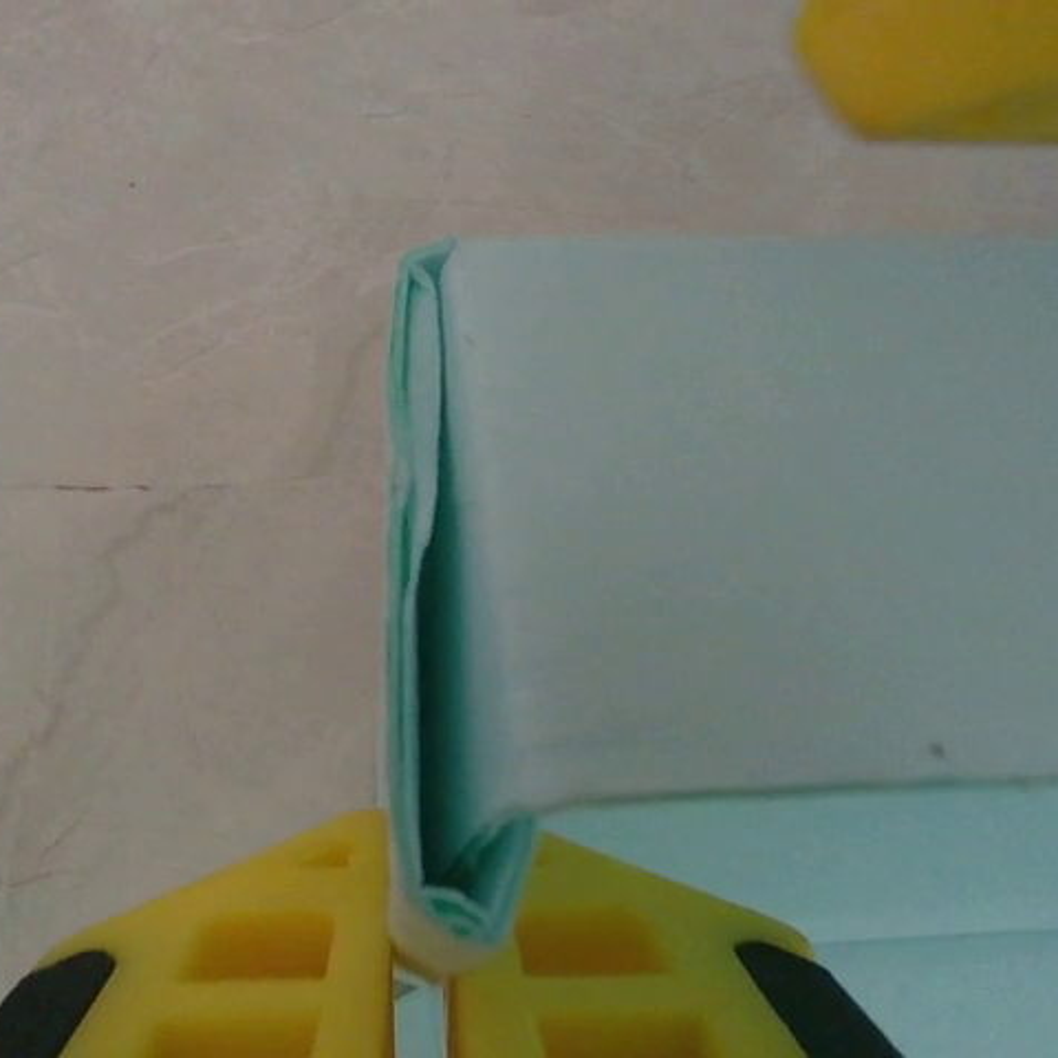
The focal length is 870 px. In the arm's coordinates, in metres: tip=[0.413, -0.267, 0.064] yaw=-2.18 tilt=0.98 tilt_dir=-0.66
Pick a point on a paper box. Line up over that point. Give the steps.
Paper box: pixel (779, 532)
Going straight down, the gripper lands at: (420, 859)
Offset right in the image ≈ 0.015 m
Offset up in the image ≈ 0.007 m
Image right, in the arm's axes = (cos(yaw), sin(yaw)) = (cos(-2.18), sin(-2.18)) = (-0.572, -0.820)
Image up, in the arm's axes = (-sin(yaw), cos(yaw)) = (0.820, -0.572)
Move = offset right * image right + offset up * image up = 0.015 * (-0.572, -0.820) + 0.007 * (0.820, -0.572) = (-0.003, -0.016) m
Target = tip + move = (0.413, -0.267) + (-0.003, -0.016) = (0.410, -0.283) m
Distance to move = sqrt((-0.003)^2 + (-0.016)^2) = 0.016 m
Already lined up (within 0.02 m)? 0.016 < 0.02, so yes
